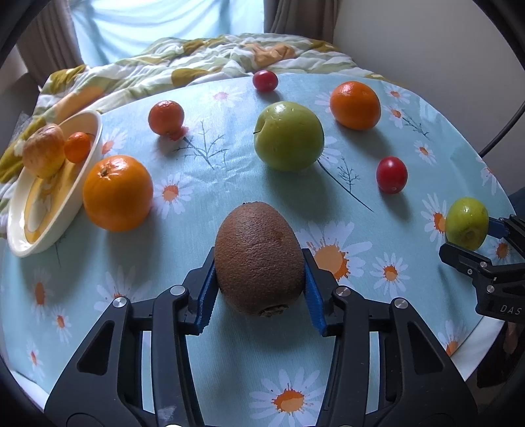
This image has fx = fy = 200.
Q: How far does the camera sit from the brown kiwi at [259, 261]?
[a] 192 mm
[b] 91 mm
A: [b]
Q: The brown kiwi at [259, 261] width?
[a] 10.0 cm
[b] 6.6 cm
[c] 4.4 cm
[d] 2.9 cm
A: [c]
